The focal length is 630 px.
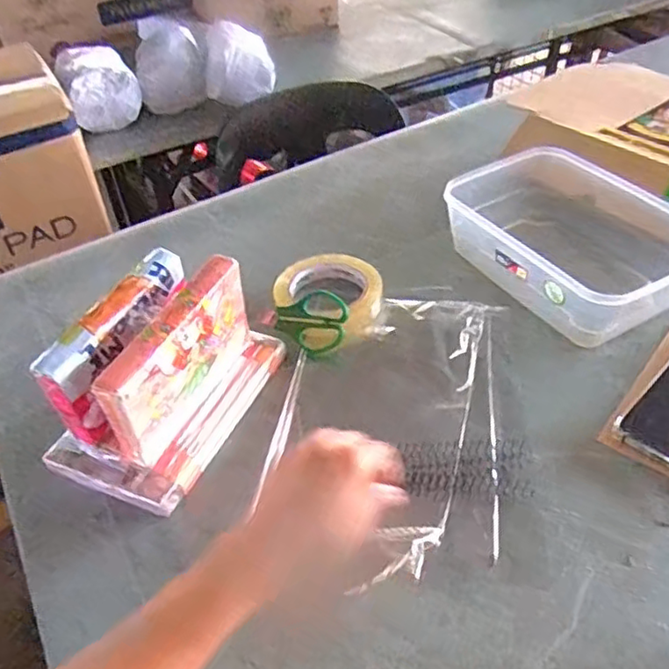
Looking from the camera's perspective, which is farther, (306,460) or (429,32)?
(429,32)

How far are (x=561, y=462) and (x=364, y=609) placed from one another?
0.186 m

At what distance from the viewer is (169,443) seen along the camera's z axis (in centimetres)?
49.3

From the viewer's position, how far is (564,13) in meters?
1.937

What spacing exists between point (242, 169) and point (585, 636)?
3.528 feet

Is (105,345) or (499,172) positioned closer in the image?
(105,345)

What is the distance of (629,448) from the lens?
0.482m

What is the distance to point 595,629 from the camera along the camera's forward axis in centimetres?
39.4

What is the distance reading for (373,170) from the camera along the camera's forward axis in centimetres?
82.3

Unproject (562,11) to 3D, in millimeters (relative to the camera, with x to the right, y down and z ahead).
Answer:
(698, -989, 1940)

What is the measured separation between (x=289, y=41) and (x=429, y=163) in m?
0.990

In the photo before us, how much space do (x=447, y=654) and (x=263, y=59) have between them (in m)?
1.158

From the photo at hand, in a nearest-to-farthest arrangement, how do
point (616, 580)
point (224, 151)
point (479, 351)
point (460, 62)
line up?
point (616, 580)
point (479, 351)
point (224, 151)
point (460, 62)

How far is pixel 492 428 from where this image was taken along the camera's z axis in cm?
51.0

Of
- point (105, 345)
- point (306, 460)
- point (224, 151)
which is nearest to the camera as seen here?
point (306, 460)

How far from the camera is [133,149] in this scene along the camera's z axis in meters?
1.306

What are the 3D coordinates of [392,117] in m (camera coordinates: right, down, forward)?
(0.132, -0.490, 1.428)

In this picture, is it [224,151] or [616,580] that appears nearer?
[616,580]

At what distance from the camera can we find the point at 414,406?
1.738ft

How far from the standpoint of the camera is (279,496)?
14.21 inches

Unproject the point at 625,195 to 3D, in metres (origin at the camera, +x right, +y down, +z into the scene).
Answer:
(0.294, -0.140, 0.639)

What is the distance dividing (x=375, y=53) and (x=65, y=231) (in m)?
0.922

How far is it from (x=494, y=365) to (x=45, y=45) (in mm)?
1627
